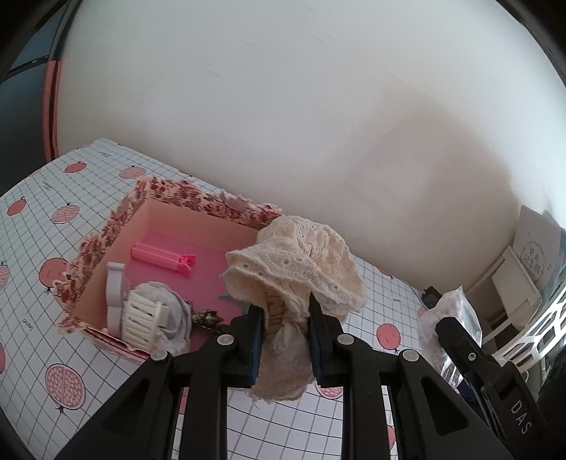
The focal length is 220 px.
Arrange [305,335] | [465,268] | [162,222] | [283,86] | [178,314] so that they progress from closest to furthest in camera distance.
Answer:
[305,335] → [178,314] → [162,222] → [283,86] → [465,268]

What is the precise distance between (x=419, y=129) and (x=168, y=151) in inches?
26.82

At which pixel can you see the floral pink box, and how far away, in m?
[113, 226], 0.210 m

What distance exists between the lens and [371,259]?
0.586 metres

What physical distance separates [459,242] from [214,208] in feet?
2.075

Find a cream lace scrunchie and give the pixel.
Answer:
[301,265]

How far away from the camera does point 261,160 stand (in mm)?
512

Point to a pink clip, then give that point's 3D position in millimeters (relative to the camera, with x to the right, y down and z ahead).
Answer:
[163,256], at (-182, 20, 298)

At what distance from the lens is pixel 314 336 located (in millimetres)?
83

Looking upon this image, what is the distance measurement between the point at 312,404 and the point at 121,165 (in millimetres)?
678

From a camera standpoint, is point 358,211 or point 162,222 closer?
point 162,222

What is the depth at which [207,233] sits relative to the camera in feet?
1.139

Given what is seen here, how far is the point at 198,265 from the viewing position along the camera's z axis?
0.336 meters

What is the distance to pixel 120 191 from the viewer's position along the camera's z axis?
1.248 feet

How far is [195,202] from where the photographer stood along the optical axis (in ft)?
1.018

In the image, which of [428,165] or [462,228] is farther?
[462,228]

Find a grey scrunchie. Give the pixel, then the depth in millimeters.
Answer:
(175, 318), 199 millimeters

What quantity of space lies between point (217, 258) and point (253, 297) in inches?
10.84

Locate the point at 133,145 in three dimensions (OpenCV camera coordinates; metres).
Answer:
(-0.516, -0.341, 0.571)

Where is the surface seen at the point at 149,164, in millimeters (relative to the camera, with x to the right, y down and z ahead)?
(-365, -217, 488)

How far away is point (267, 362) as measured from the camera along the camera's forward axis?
95 millimetres
